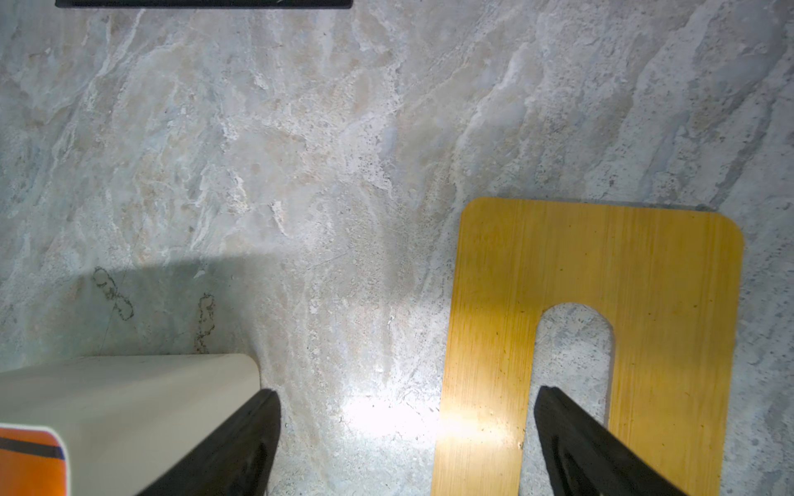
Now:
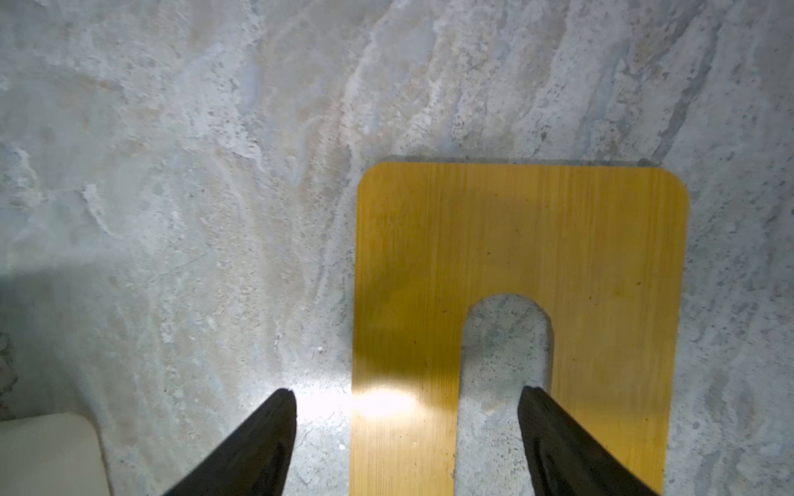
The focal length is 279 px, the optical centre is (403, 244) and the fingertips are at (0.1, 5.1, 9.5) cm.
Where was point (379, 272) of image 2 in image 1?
[472, 277]
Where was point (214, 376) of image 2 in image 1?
[342, 342]
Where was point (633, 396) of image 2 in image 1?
[689, 403]
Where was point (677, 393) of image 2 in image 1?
[734, 409]
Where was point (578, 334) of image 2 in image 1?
[637, 343]
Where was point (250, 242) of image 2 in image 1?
[378, 248]
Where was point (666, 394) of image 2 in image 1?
[721, 406]
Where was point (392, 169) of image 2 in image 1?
[487, 202]
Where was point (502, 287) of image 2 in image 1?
[571, 297]
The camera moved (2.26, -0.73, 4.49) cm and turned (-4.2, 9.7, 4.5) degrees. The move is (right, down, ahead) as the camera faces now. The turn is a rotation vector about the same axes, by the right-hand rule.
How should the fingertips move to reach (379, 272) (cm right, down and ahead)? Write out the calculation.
Match in image 1: (472, 277)
Lens distortion: small
Corrected for the turn = (472, 277) rotated by (4.2, -9.7, -4.5) degrees = (425, 252)
Shift in x = 425 - 379 = 46 px
Pixels from centre = 425 - 403 = 22 px
Depth = (focal length · move right - pixels from centre · move ahead) / shift = (279 · 2.26 - 22 · 4.49) / 46 = (630.54 - 98.78) / 46 = 531.76 / 46 = 11.6 cm
Right of the camera = (x - centre x) · depth / focal length = (379 - 403) · 11.6 / 279 = -1.0 cm
Down from the camera = (y - centre y) · depth / focal length = (272 - 244) · 11.6 / 279 = 1.2 cm
From the fingertips = (right, down, depth) - fingertips = (-1.0, 1.2, 11.6) - (0.1, 5.1, 9.5) = (-1.1, -3.9, 2.1) cm
Is that point where the fingertips would close? no
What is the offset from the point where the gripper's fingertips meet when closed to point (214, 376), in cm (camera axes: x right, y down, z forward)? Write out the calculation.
Match in image 1: (342, 342)
Lens distortion: small
Corrected for the turn = (342, 342) rotated by (4.2, -9.7, -4.5) degrees = (300, 330)
Shift in x = 300 - 214 = 86 px
Pixels from centre = 300 - 403 = -103 px
Depth = (focal length · move right - pixels from centre · move ahead) / shift = (279 · 2.26 - (-103) · 4.49) / 86 = (630.54 - (-462.47)) / 86 = 1093.01 / 86 = 12.7 cm
Right of the camera ≈ -8.7 cm
Down from the camera ≈ 5.6 cm
From the fingertips = (right, down, depth) - fingertips = (-8.7, 5.6, 12.7) - (0.1, 5.1, 9.5) = (-8.8, 0.5, 3.2) cm
Is that point where the fingertips would close? no
